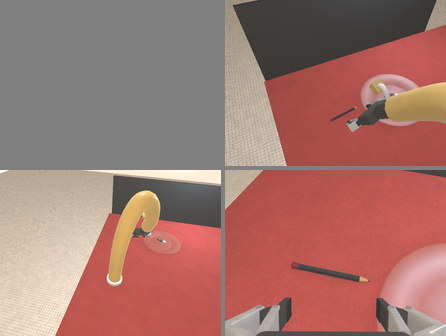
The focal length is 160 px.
### From the viewpoint of this shot, is pixel <252, 219> under 0.5 m away?
A: Yes
B: No
A

### Distance from the pencil at <328, 272> to pixel <300, 176>?
A: 0.173 m
B: 0.269 m
B

### As seen in the photo, which lies farther from the camera: pixel <300, 176> or pixel <358, 272>?
A: pixel <358, 272>
B: pixel <300, 176>
B

